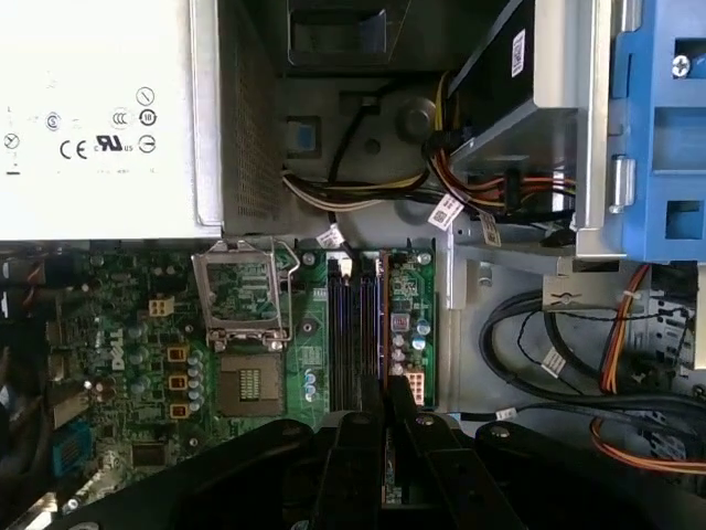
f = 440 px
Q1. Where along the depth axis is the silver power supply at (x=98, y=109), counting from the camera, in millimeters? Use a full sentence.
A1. Measured from the camera, the silver power supply at (x=98, y=109) is 125 mm away.

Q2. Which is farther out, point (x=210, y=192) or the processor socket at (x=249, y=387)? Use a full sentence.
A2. Of point (x=210, y=192) and the processor socket at (x=249, y=387), the more distant from the viewpoint is the processor socket at (x=249, y=387).

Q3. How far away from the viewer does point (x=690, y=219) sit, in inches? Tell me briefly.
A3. Along the camera's viewing axis, point (x=690, y=219) is 4.8 in out.

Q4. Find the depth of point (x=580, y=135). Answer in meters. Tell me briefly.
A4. The depth of point (x=580, y=135) is 0.126 m.

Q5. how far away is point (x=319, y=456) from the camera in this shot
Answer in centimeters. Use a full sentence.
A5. From where the picture was taken, point (x=319, y=456) is about 10.9 cm away.

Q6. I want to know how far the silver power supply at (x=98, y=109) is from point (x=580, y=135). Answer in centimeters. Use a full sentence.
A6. From the silver power supply at (x=98, y=109) to point (x=580, y=135) it is 14.0 cm.

